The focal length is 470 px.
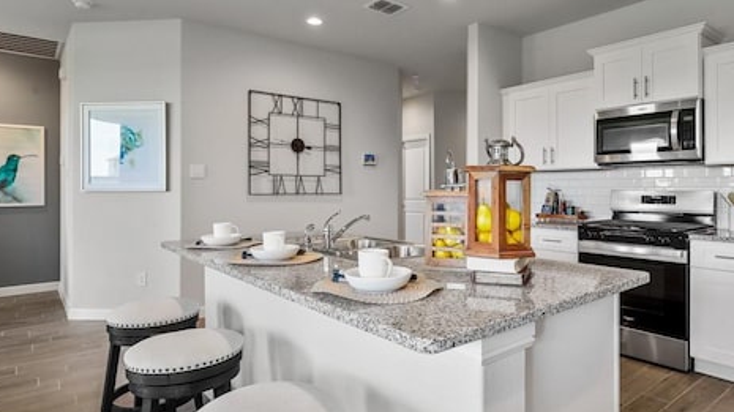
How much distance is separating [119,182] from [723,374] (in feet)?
16.1

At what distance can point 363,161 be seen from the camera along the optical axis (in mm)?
5482

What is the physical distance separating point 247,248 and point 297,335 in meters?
0.57

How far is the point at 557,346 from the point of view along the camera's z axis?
1361 mm

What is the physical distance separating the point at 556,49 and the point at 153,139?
149 inches

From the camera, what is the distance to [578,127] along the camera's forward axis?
374cm

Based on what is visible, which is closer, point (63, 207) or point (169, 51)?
point (169, 51)

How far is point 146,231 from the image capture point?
14.8ft

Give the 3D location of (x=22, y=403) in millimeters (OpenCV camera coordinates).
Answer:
(-1894, 1090, 2917)

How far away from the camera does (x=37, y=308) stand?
16.7 feet

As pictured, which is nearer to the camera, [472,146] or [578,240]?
[578,240]

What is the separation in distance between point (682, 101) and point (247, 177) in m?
3.78

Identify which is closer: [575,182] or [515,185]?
[515,185]

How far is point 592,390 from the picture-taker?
4.87ft

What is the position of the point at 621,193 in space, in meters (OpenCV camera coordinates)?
(2.08, -0.10, 3.64)

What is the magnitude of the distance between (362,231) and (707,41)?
3803 mm

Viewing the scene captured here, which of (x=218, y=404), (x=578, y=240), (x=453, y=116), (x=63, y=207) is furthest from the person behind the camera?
(x=453, y=116)

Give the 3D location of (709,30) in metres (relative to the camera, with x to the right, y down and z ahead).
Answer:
(2.37, -1.21, 2.97)

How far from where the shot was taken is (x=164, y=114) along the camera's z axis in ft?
14.4

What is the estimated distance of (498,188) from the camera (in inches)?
51.6

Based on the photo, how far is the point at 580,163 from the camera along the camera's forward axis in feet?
12.3

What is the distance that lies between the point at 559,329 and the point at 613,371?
0.39m

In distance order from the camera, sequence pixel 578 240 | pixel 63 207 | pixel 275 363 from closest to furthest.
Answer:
1. pixel 275 363
2. pixel 578 240
3. pixel 63 207
